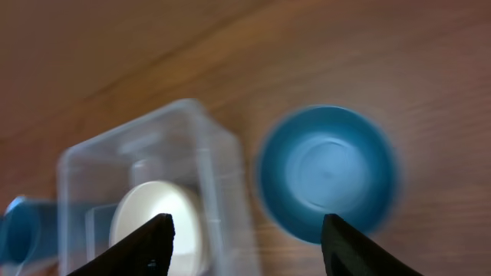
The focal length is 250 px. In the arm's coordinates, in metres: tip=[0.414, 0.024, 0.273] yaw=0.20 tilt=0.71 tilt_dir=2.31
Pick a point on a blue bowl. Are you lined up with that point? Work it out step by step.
Blue bowl: at (326, 173)
Where the gripper would land, going straight down: (325, 193)
Gap right in the image ≈ 0.002 m
Gap up in the image ≈ 0.027 m
Image right, in the arm's axes = (cos(yaw), sin(yaw)) = (cos(0.20), sin(0.20)) = (0.980, 0.199)
Image up, in the arm's axes = (-sin(yaw), cos(yaw)) = (-0.199, 0.980)
Move = gap right × image right + gap up × image up = 0.002 × (0.980, 0.199) + 0.027 × (-0.199, 0.980) = (-0.003, 0.027) m
New position = tip + move = (0.414, 0.024) + (-0.003, 0.027) = (0.411, 0.051) m
Distance to move = √((-0.003)² + 0.027²) = 0.027 m
Lined up (within 0.02 m)? 0.027 ≥ 0.02, so no
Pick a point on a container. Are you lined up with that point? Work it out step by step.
Container: at (173, 146)
Where the gripper would land, going straight down: (325, 193)
Gap right in the image ≈ -0.251 m
Gap up in the image ≈ 0.074 m
Image right, in the arm's axes = (cos(yaw), sin(yaw)) = (cos(0.20), sin(0.20)) = (0.980, 0.199)
Image up, in the arm's axes = (-sin(yaw), cos(yaw)) = (-0.199, 0.980)
Move = gap right × image right + gap up × image up = -0.251 × (0.980, 0.199) + 0.074 × (-0.199, 0.980) = (-0.261, 0.023) m
New position = tip + move = (0.414, 0.024) + (-0.261, 0.023) = (0.153, 0.047) m
Distance to move = √((-0.261)² + 0.023²) = 0.262 m
Lined up (within 0.02 m)? 0.262 ≥ 0.02, so no
